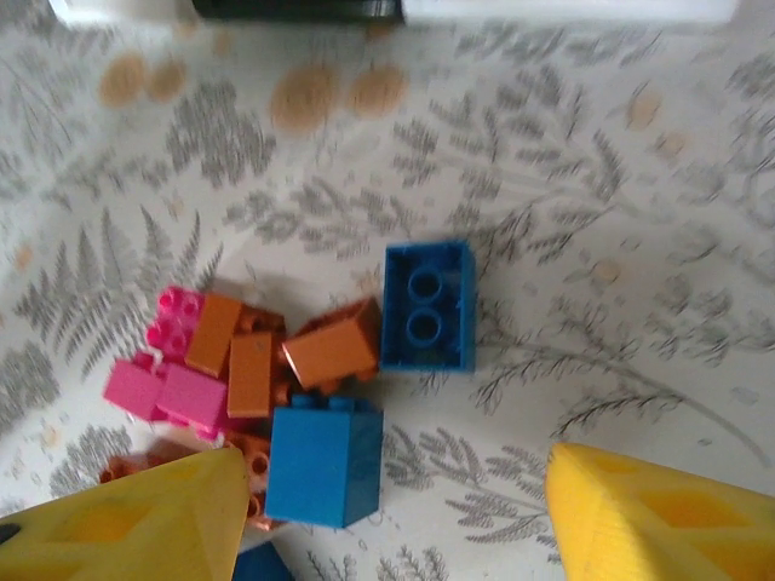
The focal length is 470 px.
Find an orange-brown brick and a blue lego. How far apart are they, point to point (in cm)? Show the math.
Orange-brown brick: at (334, 347), depth ≈ 17.1 cm
Blue lego: at (429, 309), depth ≈ 17.4 cm
Offset across the image ≈ 3.7 cm
Depth offset = 17.4 - 17.1 = 0.3 cm
Straight-line distance = √(offset across the image² + depth offset²) = √(3.7² + 0.3²) = 3.7 cm
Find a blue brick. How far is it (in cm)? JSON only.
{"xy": [259, 563], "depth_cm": 18.4}
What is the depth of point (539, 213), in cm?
19.0
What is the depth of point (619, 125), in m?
0.186
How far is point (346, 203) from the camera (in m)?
0.223
